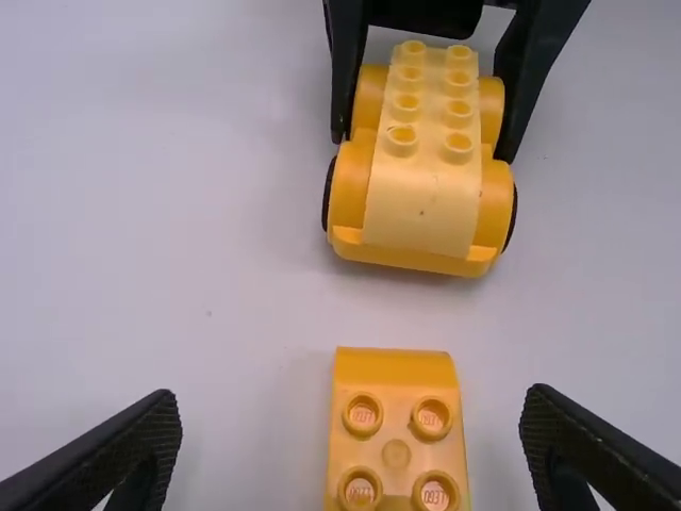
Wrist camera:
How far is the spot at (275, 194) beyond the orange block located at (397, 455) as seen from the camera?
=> Approximately 0.075m.
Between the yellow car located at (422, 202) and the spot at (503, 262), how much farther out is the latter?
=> The spot at (503, 262) is 0.028m farther back.
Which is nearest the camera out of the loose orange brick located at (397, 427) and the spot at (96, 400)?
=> It's the loose orange brick located at (397, 427).
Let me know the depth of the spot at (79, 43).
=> The camera is 0.230m from the spot at (79, 43).
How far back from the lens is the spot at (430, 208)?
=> 0.122m from the camera.
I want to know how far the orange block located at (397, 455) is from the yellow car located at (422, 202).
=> Estimated: 0.068m.
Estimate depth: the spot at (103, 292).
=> The depth is 0.141m.
